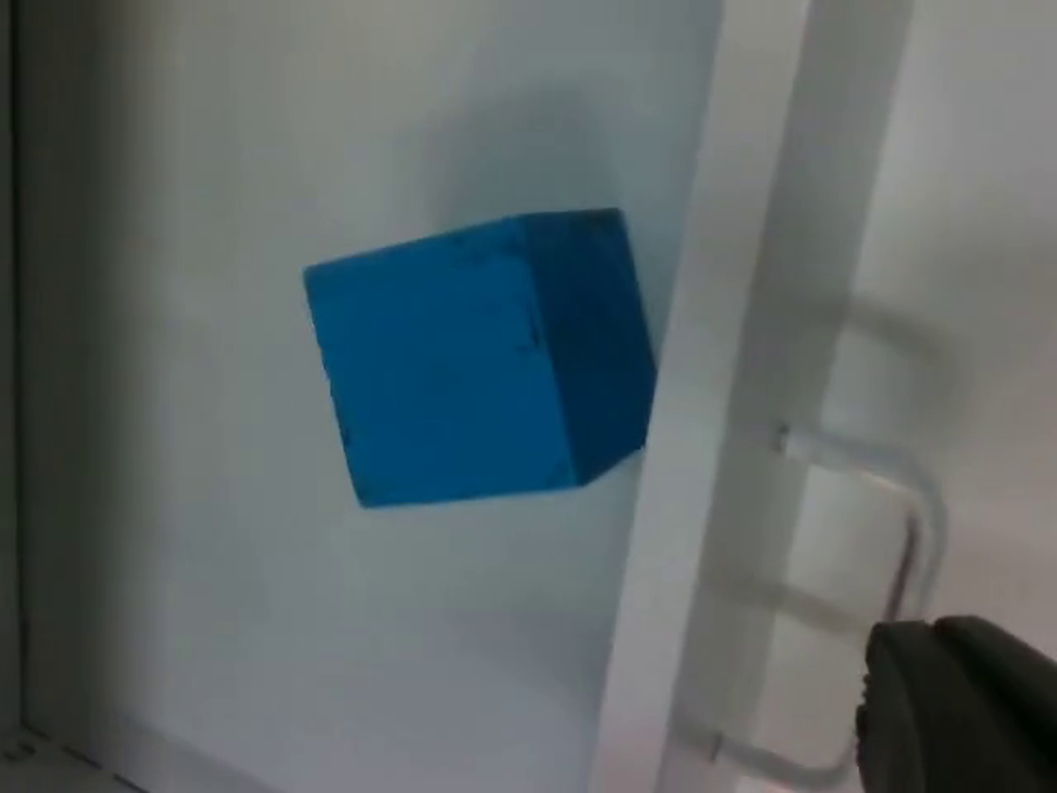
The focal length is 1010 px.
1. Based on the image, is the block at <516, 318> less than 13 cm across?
yes
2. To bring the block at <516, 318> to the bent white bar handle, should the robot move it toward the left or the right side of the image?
right
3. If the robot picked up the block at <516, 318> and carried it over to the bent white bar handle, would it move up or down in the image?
down
